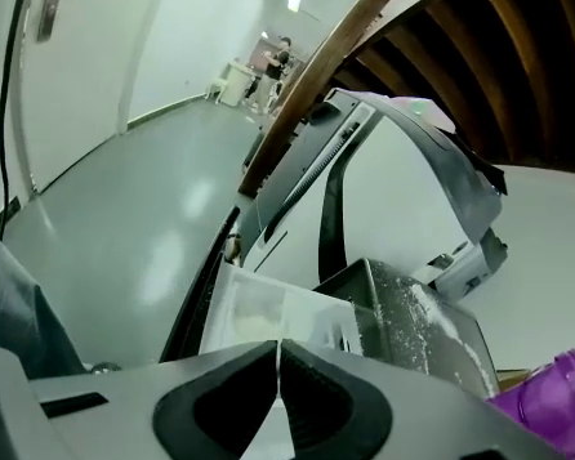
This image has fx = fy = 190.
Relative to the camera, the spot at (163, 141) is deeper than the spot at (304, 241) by 126 cm.
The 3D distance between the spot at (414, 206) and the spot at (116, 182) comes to 189 cm.
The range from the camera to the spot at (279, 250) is 68 cm.
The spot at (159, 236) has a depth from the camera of 119 cm.
